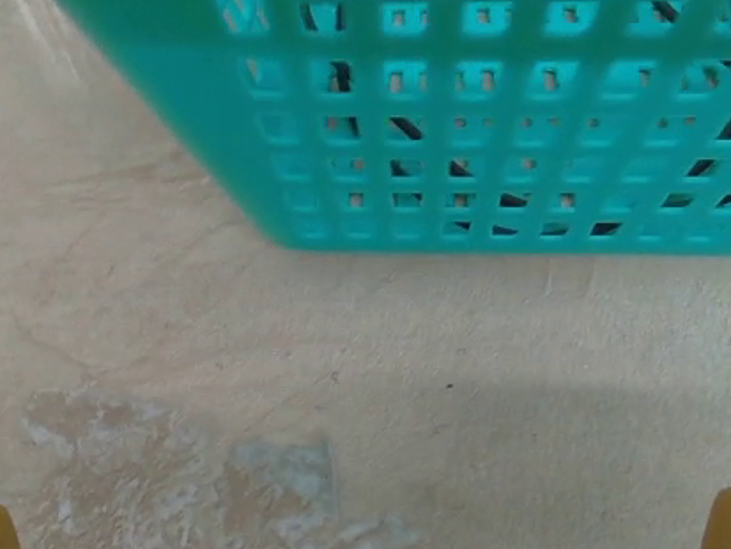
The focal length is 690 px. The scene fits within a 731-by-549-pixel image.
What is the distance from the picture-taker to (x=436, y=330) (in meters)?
0.161

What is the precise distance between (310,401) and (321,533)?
29 mm

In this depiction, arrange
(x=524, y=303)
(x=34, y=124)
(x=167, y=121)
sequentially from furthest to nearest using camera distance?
1. (x=34, y=124)
2. (x=524, y=303)
3. (x=167, y=121)

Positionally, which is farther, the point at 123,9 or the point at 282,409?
the point at 282,409

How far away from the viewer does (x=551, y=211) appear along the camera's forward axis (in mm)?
144

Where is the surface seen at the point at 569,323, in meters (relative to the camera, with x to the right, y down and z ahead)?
(0.047, 0.011, 0.160)

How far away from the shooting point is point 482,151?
121 mm

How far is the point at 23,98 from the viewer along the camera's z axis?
0.217 meters

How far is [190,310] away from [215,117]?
0.218 ft

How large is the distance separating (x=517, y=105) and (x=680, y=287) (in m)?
0.082

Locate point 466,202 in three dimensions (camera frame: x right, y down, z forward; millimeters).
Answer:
(21, -15, 144)

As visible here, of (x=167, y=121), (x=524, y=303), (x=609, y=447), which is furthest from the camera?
(x=524, y=303)

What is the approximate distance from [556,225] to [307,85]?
0.076 m

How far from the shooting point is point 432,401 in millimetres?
151

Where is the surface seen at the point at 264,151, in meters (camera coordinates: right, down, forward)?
(-0.018, -0.022, 0.125)

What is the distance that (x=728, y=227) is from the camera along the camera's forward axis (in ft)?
0.489

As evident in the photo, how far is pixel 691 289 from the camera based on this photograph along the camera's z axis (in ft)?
0.536

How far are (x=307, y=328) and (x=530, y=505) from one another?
6.3 centimetres

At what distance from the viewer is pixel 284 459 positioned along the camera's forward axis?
0.146 meters

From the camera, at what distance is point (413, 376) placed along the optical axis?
0.155 metres

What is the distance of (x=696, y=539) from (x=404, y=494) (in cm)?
5.6

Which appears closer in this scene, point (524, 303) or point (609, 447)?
point (609, 447)

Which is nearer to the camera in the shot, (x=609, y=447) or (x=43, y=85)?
(x=609, y=447)
